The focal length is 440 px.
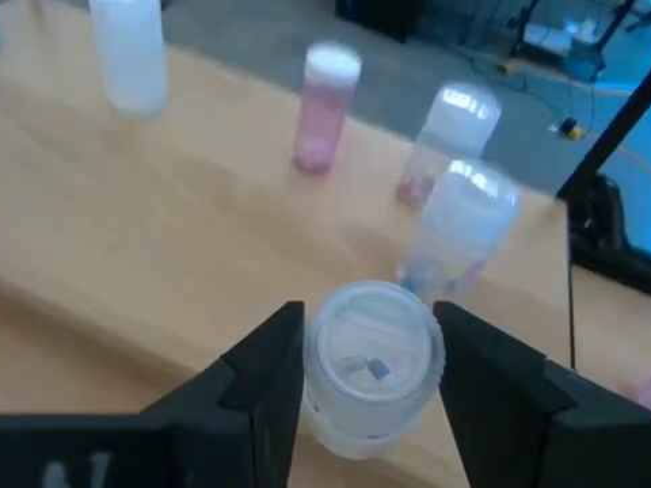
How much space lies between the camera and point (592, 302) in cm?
28.5

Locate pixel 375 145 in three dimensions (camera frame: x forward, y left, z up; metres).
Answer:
(0.276, -0.031, 0.062)

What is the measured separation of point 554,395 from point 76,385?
0.650 ft

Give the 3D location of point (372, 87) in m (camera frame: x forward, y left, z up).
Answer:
(2.139, -0.230, 0.765)

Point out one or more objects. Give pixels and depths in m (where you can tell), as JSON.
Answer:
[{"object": "shelf", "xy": [106, 231], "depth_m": 0.197}, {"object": "pink bottle", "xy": [323, 106], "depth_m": 0.227}, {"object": "clear medicine bottle", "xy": [369, 365]}, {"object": "white bottle", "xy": [129, 53], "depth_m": 0.229}]

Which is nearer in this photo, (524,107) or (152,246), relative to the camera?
(152,246)

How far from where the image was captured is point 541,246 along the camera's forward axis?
246mm

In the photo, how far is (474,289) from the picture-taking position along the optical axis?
0.214 m

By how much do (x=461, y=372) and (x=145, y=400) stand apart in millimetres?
157

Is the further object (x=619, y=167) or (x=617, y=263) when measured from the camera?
(x=619, y=167)

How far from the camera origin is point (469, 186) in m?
0.171

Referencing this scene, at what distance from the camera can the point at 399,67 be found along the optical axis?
2.334 meters

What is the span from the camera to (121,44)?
22.6cm

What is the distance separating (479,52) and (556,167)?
1.088 meters

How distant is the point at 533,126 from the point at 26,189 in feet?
7.834

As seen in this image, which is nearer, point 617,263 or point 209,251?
point 209,251

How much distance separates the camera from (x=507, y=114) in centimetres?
222.6

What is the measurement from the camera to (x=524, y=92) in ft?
7.982
